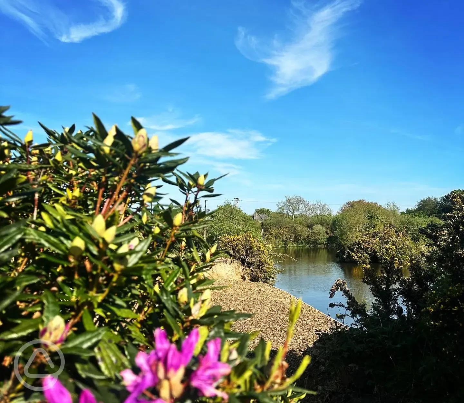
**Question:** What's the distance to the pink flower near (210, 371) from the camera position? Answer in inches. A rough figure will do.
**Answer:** 19 in

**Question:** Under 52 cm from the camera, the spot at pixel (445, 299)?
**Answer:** No

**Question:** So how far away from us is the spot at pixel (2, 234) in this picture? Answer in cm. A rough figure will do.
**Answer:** 49 cm

